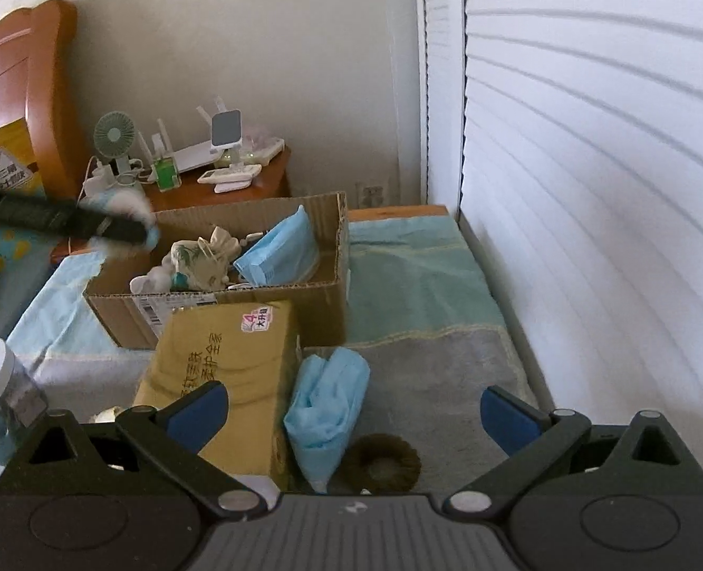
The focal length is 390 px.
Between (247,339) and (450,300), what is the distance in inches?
7.02

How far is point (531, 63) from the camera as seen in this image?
231 mm

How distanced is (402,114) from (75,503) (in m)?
0.974

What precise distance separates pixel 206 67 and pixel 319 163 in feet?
1.277

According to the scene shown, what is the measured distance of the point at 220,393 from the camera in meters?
0.120

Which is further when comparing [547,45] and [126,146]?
[126,146]

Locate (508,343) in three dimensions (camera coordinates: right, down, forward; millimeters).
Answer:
(124, 45, 291)

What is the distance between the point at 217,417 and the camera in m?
0.116

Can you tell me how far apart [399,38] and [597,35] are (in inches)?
30.09

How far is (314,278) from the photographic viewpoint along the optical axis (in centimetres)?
37.2

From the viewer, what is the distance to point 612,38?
0.442 feet

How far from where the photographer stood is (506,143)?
0.313 meters

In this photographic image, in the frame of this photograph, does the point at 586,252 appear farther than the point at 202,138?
No

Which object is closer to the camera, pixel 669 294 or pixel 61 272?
pixel 669 294

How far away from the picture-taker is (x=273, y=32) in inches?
30.33

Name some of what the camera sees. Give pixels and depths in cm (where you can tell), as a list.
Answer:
- wooden nightstand [232,192]: 72.7 cm
- brown hair ring [385,462]
- crumpled blue mask [326,408]: 21.0 cm
- yellow-brown carton [227,357]: 22.7 cm

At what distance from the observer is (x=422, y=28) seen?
71.5cm

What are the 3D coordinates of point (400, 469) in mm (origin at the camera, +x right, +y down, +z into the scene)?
(27, 102, 200)
